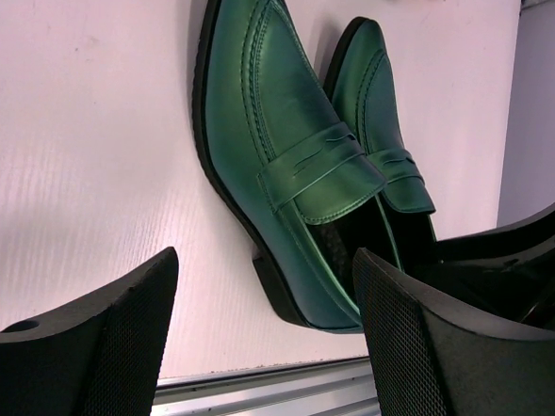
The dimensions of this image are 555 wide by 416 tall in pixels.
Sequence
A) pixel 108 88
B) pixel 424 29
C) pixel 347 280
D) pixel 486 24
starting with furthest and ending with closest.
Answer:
pixel 486 24, pixel 424 29, pixel 347 280, pixel 108 88

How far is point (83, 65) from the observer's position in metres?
0.225

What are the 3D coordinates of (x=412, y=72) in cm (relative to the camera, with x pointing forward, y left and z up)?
(46.7, -16.9, 16.9)

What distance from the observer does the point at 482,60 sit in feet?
1.990

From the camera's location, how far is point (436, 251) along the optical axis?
0.331 metres

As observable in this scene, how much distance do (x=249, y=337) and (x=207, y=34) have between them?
0.776 feet

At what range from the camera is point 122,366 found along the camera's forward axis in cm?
9.4

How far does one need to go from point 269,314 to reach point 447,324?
260 millimetres

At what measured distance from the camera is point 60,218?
21.8cm

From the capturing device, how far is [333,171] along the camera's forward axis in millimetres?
257

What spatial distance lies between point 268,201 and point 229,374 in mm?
150

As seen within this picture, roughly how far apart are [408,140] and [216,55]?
296 millimetres

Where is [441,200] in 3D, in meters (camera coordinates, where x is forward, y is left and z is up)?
(0.523, -0.231, 0.011)

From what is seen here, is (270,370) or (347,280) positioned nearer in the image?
(347,280)

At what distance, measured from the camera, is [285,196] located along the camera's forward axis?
25.4cm

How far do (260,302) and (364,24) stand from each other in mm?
266

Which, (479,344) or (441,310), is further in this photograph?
(441,310)

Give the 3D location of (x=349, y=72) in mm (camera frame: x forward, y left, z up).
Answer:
(333, -64, 122)

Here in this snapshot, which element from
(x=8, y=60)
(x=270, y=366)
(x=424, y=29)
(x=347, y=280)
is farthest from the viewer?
(x=424, y=29)

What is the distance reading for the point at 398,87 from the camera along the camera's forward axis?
44.7 cm

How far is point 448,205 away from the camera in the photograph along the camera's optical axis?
539mm

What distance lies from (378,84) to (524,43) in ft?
2.250

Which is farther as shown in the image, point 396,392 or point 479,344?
point 396,392
